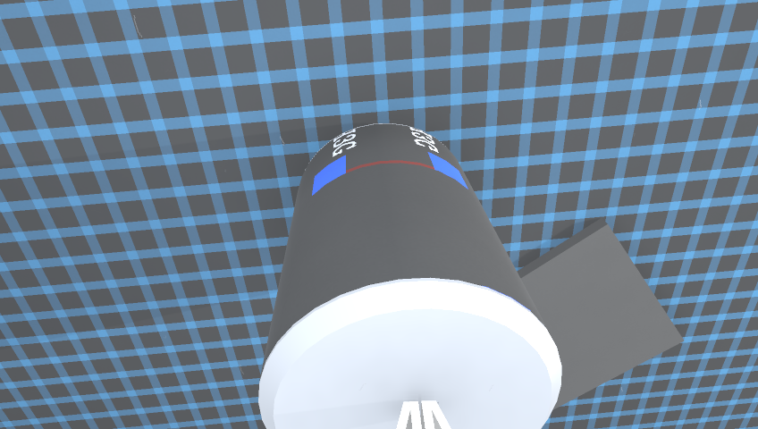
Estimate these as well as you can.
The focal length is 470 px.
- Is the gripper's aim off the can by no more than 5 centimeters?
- Yes
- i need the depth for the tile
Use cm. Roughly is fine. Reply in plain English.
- Roughly 24 centimeters from the viewpoint.
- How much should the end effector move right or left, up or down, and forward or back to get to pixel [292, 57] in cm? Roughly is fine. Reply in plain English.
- 4 centimeters left, 6 centimeters up and 11 centimeters forward in the hand's frame.
